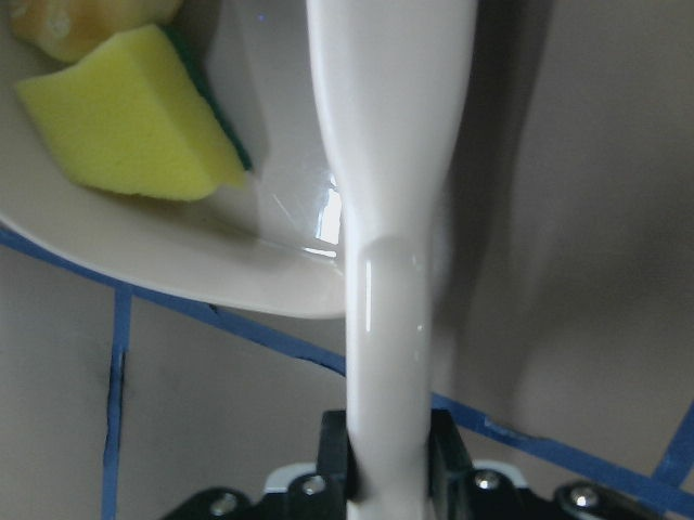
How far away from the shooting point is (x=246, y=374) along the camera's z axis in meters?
0.226

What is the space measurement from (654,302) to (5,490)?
38.3cm

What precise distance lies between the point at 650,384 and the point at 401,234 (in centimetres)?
10.4

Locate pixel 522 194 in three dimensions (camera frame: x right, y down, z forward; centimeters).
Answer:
(5.5, -2.0, 16.3)

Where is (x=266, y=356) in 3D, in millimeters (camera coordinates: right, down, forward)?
(-38, 44, 220)

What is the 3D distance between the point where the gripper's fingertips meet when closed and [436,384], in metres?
0.042

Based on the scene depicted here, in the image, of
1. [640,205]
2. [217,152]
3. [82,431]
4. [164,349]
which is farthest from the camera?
[82,431]

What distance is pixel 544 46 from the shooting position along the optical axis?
0.150 m

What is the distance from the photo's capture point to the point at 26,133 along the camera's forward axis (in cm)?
18.2

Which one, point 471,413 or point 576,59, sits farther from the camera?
point 471,413

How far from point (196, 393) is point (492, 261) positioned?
154 millimetres

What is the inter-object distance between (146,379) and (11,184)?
0.383ft

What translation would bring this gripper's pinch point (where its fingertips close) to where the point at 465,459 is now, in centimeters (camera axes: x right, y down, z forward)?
(1.8, -0.8, -3.3)

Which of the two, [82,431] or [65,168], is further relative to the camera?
[82,431]

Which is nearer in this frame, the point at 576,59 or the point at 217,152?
the point at 576,59

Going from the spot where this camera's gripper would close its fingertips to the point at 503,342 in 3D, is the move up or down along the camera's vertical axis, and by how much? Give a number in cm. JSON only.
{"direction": "up", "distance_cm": 2.9}

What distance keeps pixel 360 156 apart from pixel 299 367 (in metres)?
0.113

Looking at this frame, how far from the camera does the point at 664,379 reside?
0.539 ft

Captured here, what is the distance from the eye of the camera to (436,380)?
0.636ft

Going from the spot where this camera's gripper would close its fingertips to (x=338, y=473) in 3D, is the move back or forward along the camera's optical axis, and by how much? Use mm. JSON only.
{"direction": "back", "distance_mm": 39}

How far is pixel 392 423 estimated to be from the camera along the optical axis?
0.451 feet

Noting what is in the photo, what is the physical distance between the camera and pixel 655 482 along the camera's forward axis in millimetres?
175

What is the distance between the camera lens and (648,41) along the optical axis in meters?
0.139

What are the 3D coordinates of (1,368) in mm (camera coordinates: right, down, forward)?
(-202, 65, 285)

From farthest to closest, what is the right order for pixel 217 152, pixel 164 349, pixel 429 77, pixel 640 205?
1. pixel 164 349
2. pixel 217 152
3. pixel 640 205
4. pixel 429 77

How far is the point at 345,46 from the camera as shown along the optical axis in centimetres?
12.8

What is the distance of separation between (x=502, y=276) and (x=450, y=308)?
0.022 meters
